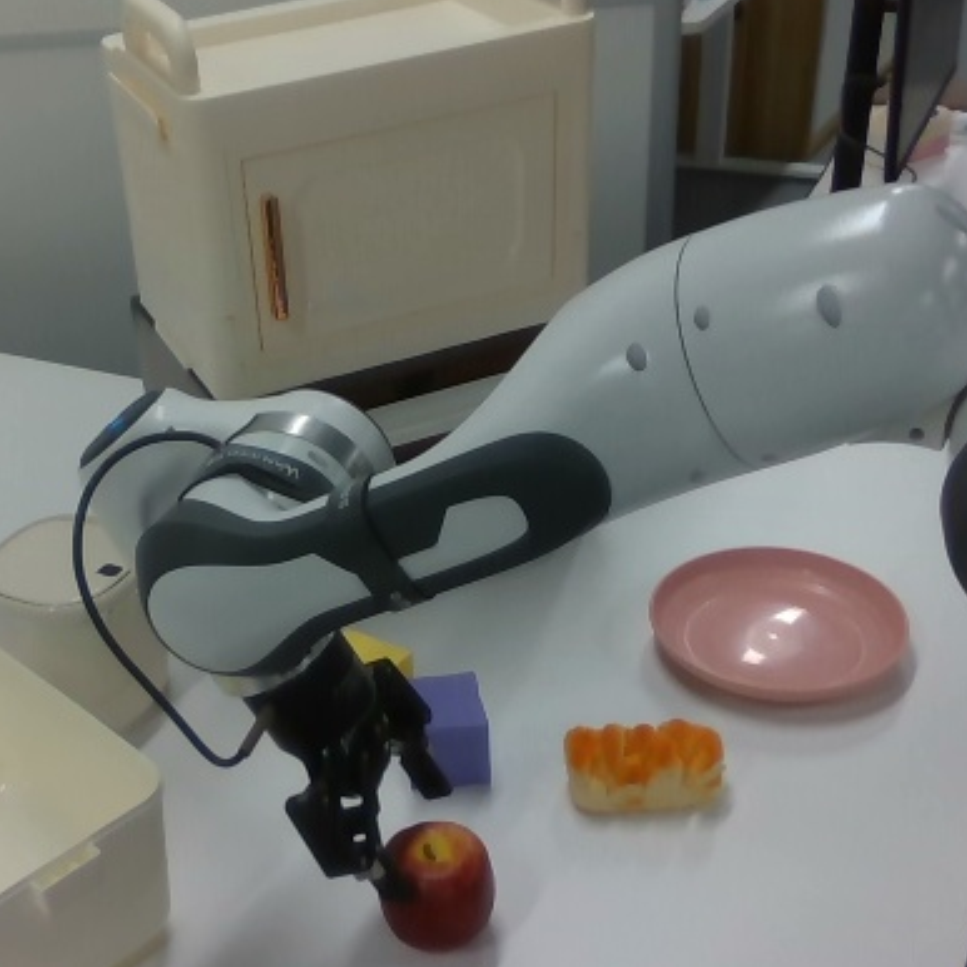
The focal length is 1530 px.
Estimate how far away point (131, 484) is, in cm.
84.8
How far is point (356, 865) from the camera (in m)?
0.92
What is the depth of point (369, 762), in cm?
94.1
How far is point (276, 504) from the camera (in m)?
0.76
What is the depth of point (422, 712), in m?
1.02
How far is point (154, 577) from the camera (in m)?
0.76
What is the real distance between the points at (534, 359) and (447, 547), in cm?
9.3
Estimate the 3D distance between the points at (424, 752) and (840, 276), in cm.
49.5
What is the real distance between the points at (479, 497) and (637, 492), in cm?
7.0
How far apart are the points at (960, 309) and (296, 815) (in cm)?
48.4
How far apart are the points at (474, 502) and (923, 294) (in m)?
0.20
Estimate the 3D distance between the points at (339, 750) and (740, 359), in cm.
40.1
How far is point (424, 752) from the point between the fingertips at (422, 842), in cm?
5.9
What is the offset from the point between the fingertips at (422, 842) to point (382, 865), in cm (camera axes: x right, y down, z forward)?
-2.9, 0.3, -5.2
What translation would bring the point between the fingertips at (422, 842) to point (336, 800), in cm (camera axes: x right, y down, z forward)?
-5.6, -3.5, -3.7
